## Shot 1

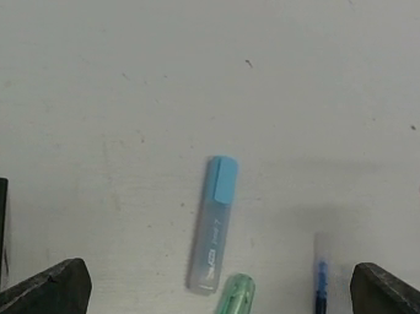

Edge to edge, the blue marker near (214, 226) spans 25mm.
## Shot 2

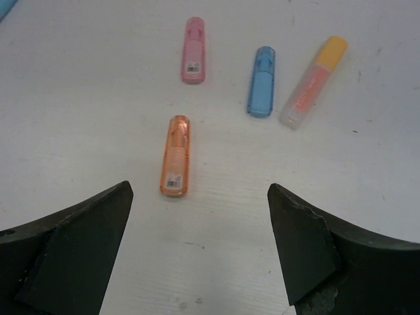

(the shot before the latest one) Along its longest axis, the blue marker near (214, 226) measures 118mm.
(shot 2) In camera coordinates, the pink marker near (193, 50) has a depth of 290mm.
